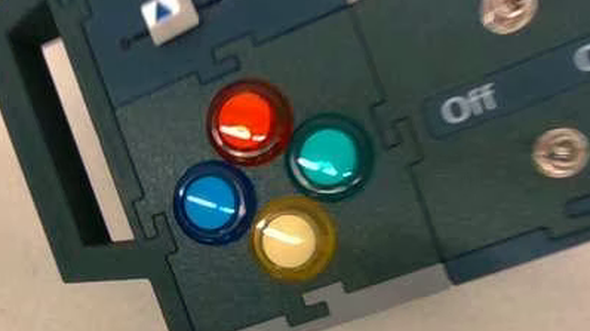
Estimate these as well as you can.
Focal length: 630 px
Compute the depth of the green button at pixel column 329, row 156 in camera coordinates.
(A) 9 inches
(B) 19 inches
A
2 inches wide hole, the green button at pixel column 329, row 156 pass or not
(A) No
(B) Yes
B
Determine whether the blue button at pixel column 212, row 204 is narrower than 0.8 inches.
(A) No
(B) Yes
A
How far into the scene is the red button at pixel column 248, row 119, counting from the camera?
(A) 5 inches
(B) 9 inches
B
If I'm looking through this camera, how far away is the blue button at pixel column 212, row 204?
(A) 18 inches
(B) 9 inches
(C) 35 inches
B
